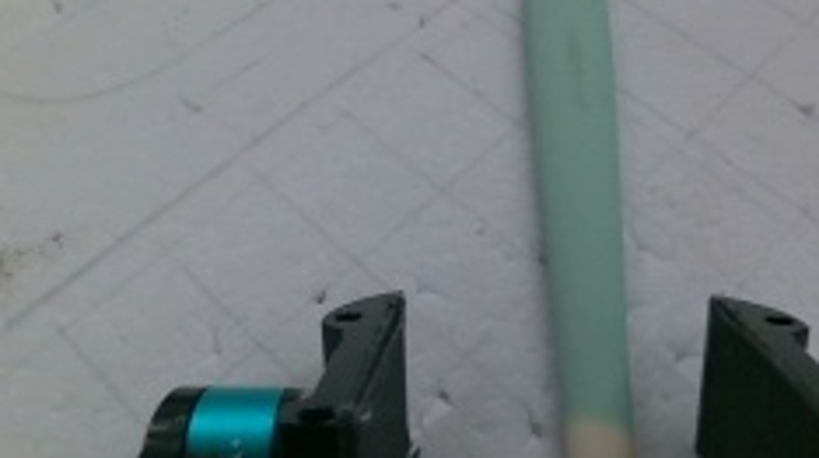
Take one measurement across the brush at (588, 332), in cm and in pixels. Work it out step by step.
Real size ≈ 1.1 cm
Edge pixels: (551, 336), (624, 330)
Size in the image = sqrt((624 - 551)^2 + (336 - 330)^2) = 73 px
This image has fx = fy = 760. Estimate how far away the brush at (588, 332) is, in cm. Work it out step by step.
Depth = focal length * real size / size in the image = 760 * 1.1 / 73 = 11.5 cm
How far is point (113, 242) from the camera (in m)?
0.126
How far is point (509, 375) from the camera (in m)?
0.116
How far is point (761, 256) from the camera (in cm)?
12.7
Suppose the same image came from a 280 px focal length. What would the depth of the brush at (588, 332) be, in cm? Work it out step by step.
Depth = focal length * real size / size in the image = 280 * 1.1 / 73 = 4.2 cm
